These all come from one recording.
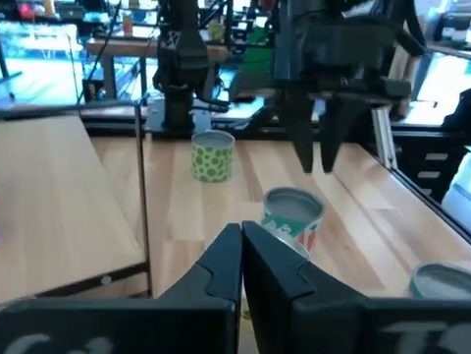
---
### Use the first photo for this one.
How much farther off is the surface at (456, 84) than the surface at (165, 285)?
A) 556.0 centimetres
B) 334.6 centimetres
B)

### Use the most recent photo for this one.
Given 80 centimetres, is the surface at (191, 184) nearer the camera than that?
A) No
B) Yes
B)

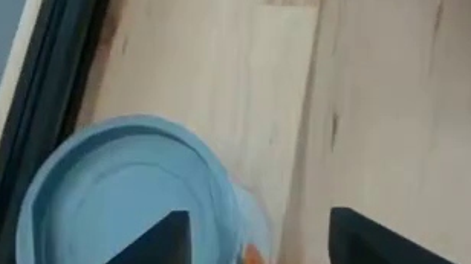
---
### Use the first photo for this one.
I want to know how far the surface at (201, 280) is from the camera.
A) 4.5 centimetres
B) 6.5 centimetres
B)

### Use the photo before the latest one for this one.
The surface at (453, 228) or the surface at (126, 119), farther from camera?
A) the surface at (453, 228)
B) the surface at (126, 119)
B)

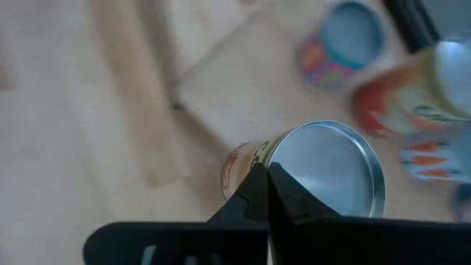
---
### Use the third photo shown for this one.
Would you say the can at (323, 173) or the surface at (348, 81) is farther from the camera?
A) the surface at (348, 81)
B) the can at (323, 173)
A)

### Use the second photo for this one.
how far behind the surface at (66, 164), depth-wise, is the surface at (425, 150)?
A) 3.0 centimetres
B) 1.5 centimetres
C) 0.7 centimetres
A)

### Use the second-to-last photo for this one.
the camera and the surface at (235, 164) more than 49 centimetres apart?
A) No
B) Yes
A)

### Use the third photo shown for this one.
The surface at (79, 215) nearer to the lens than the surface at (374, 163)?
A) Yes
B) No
B)

